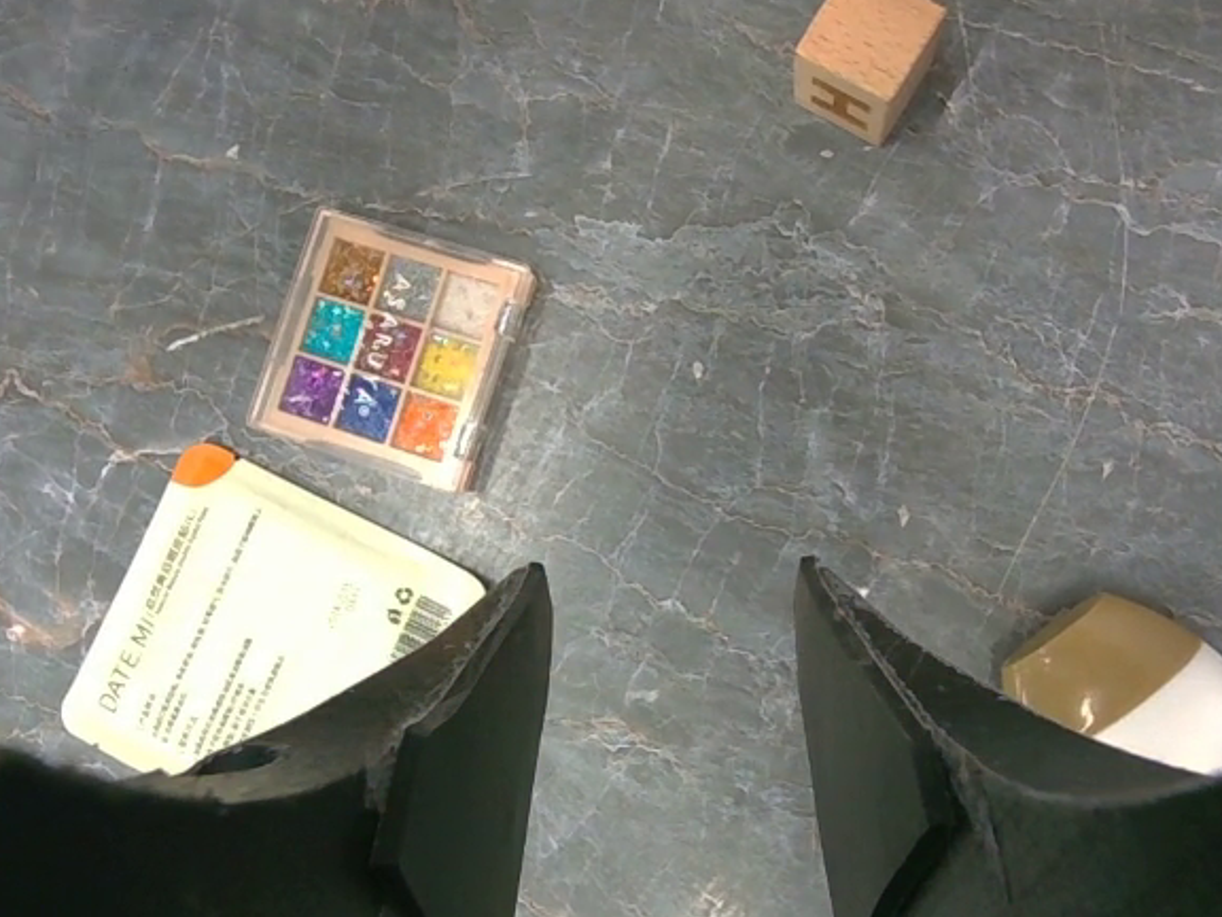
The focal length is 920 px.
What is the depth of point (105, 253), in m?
0.298
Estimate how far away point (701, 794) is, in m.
0.263
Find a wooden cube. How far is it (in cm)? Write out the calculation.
Location: (875, 28)
Edge pixels: (811, 25), (919, 79)
Span in the image = √((919 − 811)² + (79 − 25)²) = 121 px
Real span ≈ 3.2 cm
Distance = focal length × real span ÷ span in the image = 920 × 3.2 ÷ 121 = 24.3 cm
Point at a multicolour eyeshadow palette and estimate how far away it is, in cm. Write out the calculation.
Location: (406, 304)
Edge pixels: (358, 452), (428, 238)
Span in the image = √((428 − 358)² + (452 − 238)²) = 225 px
Real span ≈ 6.8 cm
Distance = focal length × real span ÷ span in the image = 920 × 6.8 ÷ 225 = 27.8 cm
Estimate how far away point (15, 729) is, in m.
0.291
